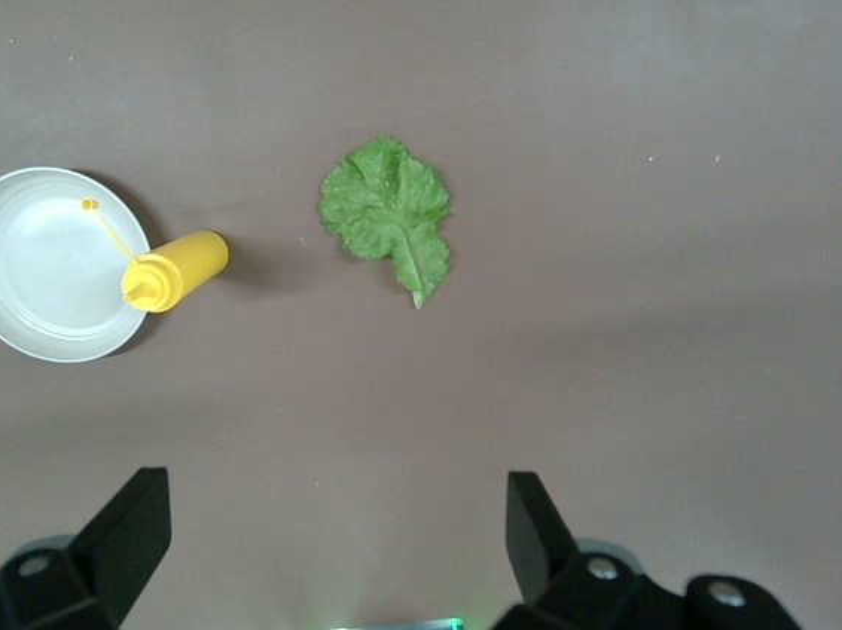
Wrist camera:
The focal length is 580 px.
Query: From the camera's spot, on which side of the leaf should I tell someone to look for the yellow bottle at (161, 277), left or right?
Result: Left
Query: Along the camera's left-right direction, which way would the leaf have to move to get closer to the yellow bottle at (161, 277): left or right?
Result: Left
